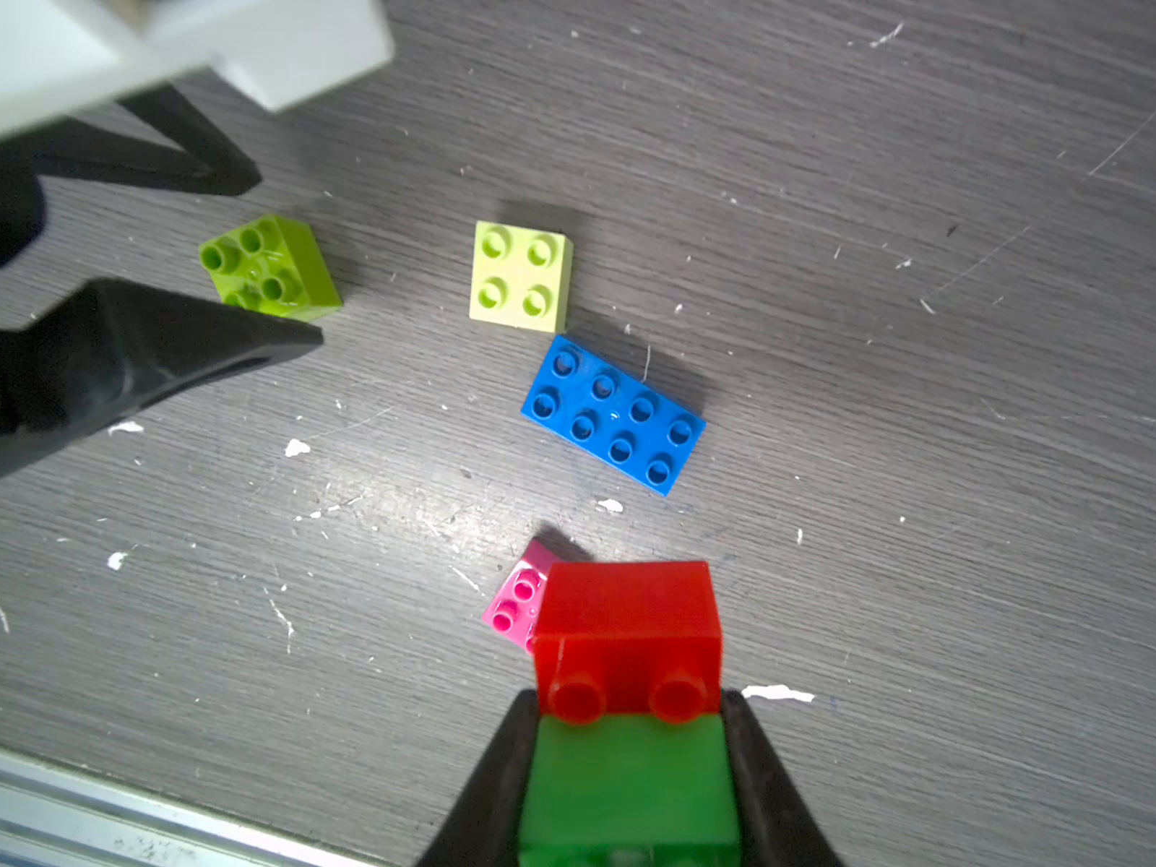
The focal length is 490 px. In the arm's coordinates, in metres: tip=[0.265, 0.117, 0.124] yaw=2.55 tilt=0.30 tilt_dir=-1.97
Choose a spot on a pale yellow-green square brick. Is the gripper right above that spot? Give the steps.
Pale yellow-green square brick: at (521, 277)
Spot straight below the gripper: (664, 516)
Error right in the picture ≈ -0.051 m
Error up in the picture ≈ 0.090 m
Picture right, in the arm's axes = (cos(yaw), sin(yaw)) = (cos(2.55), sin(2.55)) = (-0.830, 0.558)
Picture up, in the arm's axes = (-sin(yaw), cos(yaw)) = (-0.558, -0.830)
Move = error right · picture right + error up · picture up = -0.051 · (-0.830, 0.558) + 0.090 · (-0.558, -0.830) = (-0.008, -0.103) m
Target = tip + move = (0.265, 0.117) + (-0.008, -0.103) = (0.257, 0.014) m
Distance to move = √((-0.008)² + (-0.103)²) = 0.103 m
Lined up (within 0.02 m)? 0.103 ≥ 0.02, so no
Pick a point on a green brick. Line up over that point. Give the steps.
Green brick: at (626, 780)
Spot straight below the gripper: (664, 516)
Error right in the picture ≈ -0.001 m
Error up in the picture ≈ 0.007 m (as if seen from straight overhead; perspective puts the point's pixel below the landing spot)
Picture right, in the arm's axes = (cos(yaw), sin(yaw)) = (cos(2.55), sin(2.55)) = (-0.830, 0.558)
Picture up, in the arm's axes = (-sin(yaw), cos(yaw)) = (-0.558, -0.830)
Move = error right · picture right + error up · picture up = -0.001 · (-0.830, 0.558) + 0.007 · (-0.558, -0.830) = (-0.003, -0.006) m
Target = tip + move = (0.265, 0.117) + (-0.003, -0.006) = (0.262, 0.111) m
Distance to move = √((-0.003)² + (-0.006)²) = 0.007 m
Already lined up (within 0.02 m)? 0.007 < 0.02, so yes
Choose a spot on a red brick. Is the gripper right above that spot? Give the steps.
Red brick: at (626, 624)
Spot straight below the gripper: (664, 516)
Error right in the picture ≈ -0.003 m
Error up in the picture ≈ 0.026 m (as if seen from straight overhead; perspective puts the point's pixel below the landing spot)
Picture right, in the arm's axes = (cos(yaw), sin(yaw)) = (cos(2.55), sin(2.55)) = (-0.830, 0.558)
Picture up, in the arm's axes = (-sin(yaw), cos(yaw)) = (-0.558, -0.830)
Move = error right · picture right + error up · picture up = -0.003 · (-0.830, 0.558) + 0.026 · (-0.558, -0.830) = (-0.012, -0.023) m
Target = tip + move = (0.265, 0.117) + (-0.012, -0.023) = (0.253, 0.094) m
Distance to move = √((-0.012)² + (-0.023)²) = 0.026 m
Lined up (within 0.02 m)? 0.026 ≥ 0.02, so no
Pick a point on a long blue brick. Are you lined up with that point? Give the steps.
Long blue brick: at (613, 417)
Spot straight below the gripper: (664, 516)
Error right in the picture ≈ -0.019 m
Error up in the picture ≈ 0.043 m
Picture right, in the arm's axes = (cos(yaw), sin(yaw)) = (cos(2.55), sin(2.55)) = (-0.830, 0.558)
Picture up, in the arm's axes = (-sin(yaw), cos(yaw)) = (-0.558, -0.830)
Move = error right · picture right + error up · picture up = -0.019 · (-0.830, 0.558) + 0.043 · (-0.558, -0.830) = (-0.008, -0.046) m
Target = tip + move = (0.265, 0.117) + (-0.008, -0.046) = (0.257, 0.071) m
Distance to move = √((-0.008)² + (-0.046)²) = 0.047 m
Lined up (within 0.02 m)? 0.047 ≥ 0.02, so no
